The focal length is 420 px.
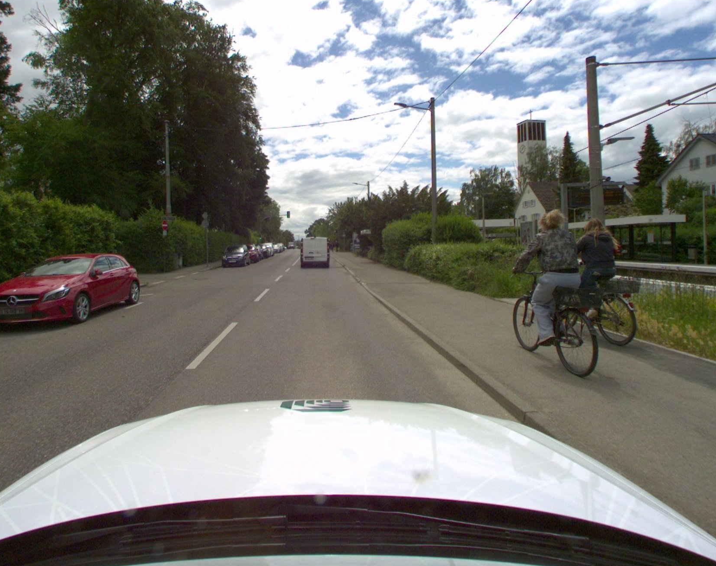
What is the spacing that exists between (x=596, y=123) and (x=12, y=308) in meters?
14.5

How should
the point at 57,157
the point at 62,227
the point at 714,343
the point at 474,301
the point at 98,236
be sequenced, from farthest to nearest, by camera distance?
the point at 57,157 > the point at 98,236 > the point at 62,227 > the point at 474,301 > the point at 714,343

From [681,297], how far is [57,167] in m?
30.6

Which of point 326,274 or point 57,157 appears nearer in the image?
point 326,274

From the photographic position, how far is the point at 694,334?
6844mm

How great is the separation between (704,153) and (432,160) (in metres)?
36.3

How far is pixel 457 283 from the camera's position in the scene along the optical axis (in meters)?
13.9

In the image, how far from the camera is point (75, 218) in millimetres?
14629

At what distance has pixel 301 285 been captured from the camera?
15.3m

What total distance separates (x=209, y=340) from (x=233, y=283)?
10124 mm

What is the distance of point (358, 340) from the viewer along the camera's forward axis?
675cm

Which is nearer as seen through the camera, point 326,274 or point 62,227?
point 62,227

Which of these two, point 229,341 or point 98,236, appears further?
point 98,236

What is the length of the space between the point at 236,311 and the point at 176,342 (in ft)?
9.36

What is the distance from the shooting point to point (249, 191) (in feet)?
163

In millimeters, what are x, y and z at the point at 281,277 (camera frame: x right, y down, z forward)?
(-3545, -257, 18791)

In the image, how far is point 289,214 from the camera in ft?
210

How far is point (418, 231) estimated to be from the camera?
23.3 m

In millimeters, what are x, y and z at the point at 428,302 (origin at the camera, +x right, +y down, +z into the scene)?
(1631, 432, 10596)

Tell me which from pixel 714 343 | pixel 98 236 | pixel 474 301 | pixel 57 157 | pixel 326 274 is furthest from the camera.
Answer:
pixel 57 157

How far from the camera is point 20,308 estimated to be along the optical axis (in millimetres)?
7355

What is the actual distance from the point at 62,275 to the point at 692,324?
38.1 feet

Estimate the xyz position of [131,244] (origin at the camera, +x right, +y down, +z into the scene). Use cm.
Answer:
(-1304, -210, 2258)
